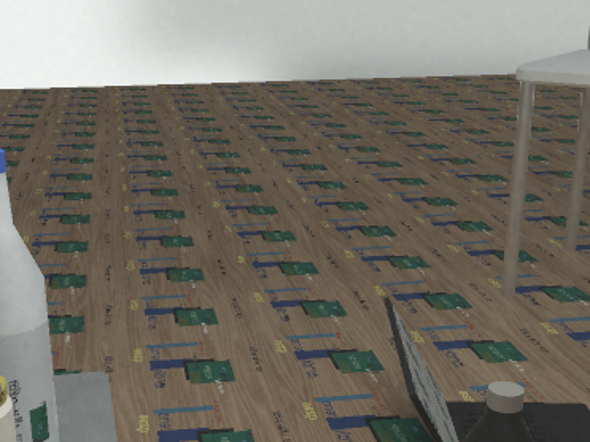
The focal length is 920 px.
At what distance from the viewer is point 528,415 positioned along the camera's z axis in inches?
54.18

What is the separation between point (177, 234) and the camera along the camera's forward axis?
2325 mm

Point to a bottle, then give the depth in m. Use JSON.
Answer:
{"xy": [8, 317], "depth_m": 0.762}

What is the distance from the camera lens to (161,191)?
2.761 m

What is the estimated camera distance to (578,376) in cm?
154.1
